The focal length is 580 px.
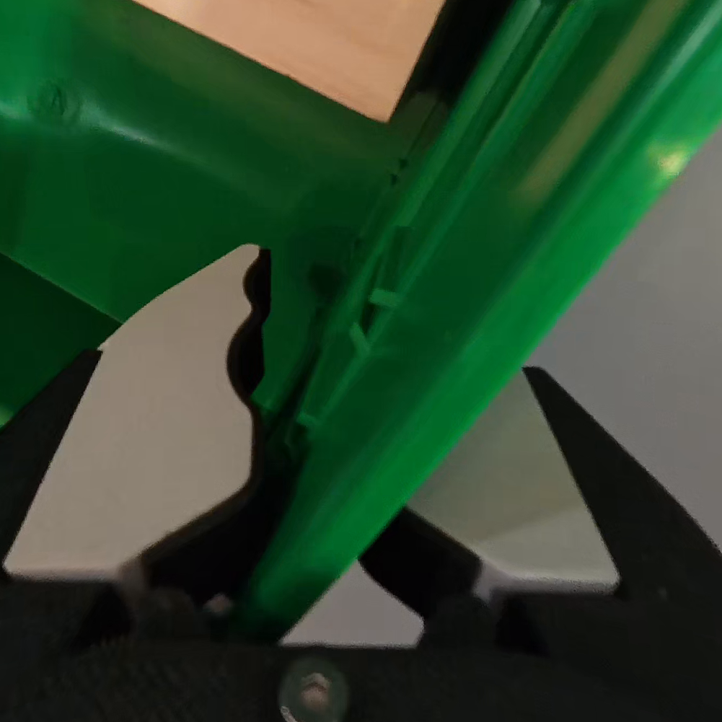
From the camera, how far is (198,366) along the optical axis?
0.092 meters

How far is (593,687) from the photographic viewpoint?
0.057 metres

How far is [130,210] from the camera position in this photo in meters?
0.157

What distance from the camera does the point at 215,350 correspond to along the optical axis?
9.5cm

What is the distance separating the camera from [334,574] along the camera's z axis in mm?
72

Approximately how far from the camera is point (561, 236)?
47mm

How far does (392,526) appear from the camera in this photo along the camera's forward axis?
75 millimetres

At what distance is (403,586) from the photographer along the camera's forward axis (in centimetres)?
8.1
